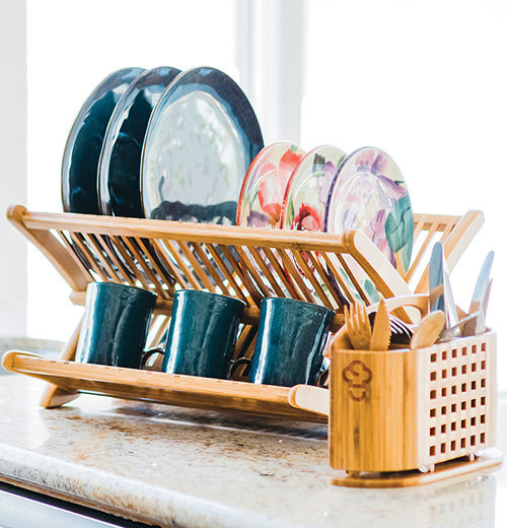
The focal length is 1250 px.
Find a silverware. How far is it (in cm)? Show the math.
Position in the image: (442, 289)
Edges: (435, 243), (452, 336)
Apparent size = sqrt((452 - 435)^2 + (336 - 243)^2) = 95 px
Real size: about 10.2 cm
Depth = focal length * real size / apparent size = 1250 * 10.2 / 95 = 134.2 cm
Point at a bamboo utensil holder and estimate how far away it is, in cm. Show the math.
Position in the image: (413, 406)
Edges: (330, 431), (494, 382)
Apparent size = sqrt((494 - 330)^2 + (431 - 382)^2) = 171 px
Real size: about 17.7 cm
Depth = focal length * real size / apparent size = 1250 * 17.7 / 171 = 129.4 cm
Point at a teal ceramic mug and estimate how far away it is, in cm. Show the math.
Position in the image: (288, 343)
Edges: (262, 383), (314, 305)
Apparent size = sqrt((314 - 262)^2 + (383 - 305)^2) = 94 px
Real size: about 10.8 cm
Depth = focal length * real size / apparent size = 1250 * 10.8 / 94 = 143.6 cm
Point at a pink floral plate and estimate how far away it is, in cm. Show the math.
Position in the image: (373, 204)
Edges: (348, 155), (407, 269)
Apparent size = sqrt((407 - 348)^2 + (269 - 155)^2) = 128 px
Real size: about 15.6 cm
Depth = focal length * real size / apparent size = 1250 * 15.6 / 128 = 152.3 cm
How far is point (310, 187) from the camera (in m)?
1.515
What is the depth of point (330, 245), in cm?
136.8
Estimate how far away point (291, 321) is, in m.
1.440
